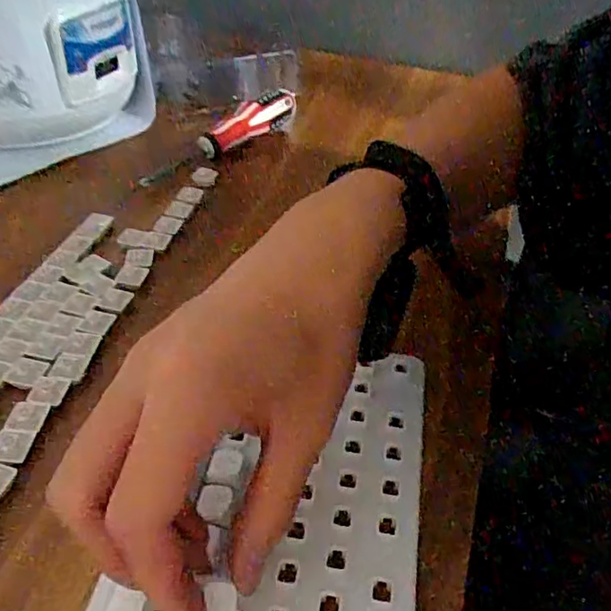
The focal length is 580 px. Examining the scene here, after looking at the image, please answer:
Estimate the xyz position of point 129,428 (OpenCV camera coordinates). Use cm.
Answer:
(-6.0, 4.2, 19.9)

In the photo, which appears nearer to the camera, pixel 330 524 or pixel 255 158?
pixel 330 524

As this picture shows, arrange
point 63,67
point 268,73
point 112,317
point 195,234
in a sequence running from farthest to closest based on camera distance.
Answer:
point 268,73 → point 63,67 → point 195,234 → point 112,317

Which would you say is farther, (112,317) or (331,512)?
(112,317)

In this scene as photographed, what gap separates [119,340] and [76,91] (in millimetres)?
275

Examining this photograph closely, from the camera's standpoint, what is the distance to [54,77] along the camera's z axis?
0.478m

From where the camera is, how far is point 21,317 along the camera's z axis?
348 millimetres

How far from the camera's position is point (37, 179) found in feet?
1.591

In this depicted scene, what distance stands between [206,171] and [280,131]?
10.4 centimetres

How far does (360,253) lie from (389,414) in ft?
0.308

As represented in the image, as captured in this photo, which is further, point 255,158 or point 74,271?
point 255,158

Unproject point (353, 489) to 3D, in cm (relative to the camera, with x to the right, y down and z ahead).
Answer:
(2.2, 8.6, 27.0)

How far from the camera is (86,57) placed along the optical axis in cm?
49.1

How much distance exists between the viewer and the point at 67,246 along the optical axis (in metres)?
0.403

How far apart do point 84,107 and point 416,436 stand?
0.411 m

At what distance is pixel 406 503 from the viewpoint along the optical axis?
266 mm

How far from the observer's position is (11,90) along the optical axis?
0.469 m

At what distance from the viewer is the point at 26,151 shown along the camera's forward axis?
1.701 feet

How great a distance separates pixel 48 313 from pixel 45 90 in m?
0.231

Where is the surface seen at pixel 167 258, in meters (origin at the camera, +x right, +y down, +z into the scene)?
(-0.096, -0.033, 0.407)

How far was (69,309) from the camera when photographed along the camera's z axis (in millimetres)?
356

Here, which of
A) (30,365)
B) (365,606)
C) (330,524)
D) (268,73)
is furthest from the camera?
(268,73)

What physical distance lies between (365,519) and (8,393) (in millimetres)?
198
